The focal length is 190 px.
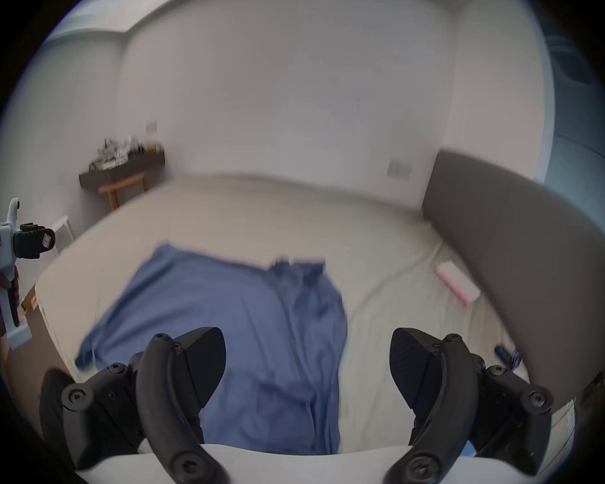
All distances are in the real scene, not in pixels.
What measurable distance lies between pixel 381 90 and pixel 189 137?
4.969 feet

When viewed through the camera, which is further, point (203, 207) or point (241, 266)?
point (203, 207)

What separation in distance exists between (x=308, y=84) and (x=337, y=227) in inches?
39.46

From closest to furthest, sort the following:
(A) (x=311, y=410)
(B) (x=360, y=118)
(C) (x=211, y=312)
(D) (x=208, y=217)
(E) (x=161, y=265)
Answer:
(A) (x=311, y=410), (C) (x=211, y=312), (E) (x=161, y=265), (D) (x=208, y=217), (B) (x=360, y=118)

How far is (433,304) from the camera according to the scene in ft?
1.602

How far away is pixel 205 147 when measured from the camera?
1284mm

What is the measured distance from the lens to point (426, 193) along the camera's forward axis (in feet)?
3.818

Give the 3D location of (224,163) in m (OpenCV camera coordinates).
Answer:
(-0.624, -0.627, 1.345)

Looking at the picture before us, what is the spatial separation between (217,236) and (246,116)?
995 mm

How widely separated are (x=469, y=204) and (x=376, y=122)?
2.574 ft

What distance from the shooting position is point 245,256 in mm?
607

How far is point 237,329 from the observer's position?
0.388 meters

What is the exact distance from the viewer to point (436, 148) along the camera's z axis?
1022mm

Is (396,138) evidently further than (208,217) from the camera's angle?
Yes

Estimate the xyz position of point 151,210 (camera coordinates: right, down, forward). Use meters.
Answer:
(-0.849, -0.183, 0.826)

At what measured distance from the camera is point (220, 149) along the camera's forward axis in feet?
4.214

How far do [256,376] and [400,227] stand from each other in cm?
96.2

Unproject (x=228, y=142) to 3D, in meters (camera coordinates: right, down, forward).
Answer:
(-0.569, -0.766, 1.247)

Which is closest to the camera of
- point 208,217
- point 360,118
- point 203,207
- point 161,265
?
point 161,265

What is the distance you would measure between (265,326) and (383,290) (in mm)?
365

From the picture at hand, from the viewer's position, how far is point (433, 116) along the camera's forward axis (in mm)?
906

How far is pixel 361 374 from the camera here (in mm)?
320

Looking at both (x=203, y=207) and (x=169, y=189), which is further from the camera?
(x=169, y=189)
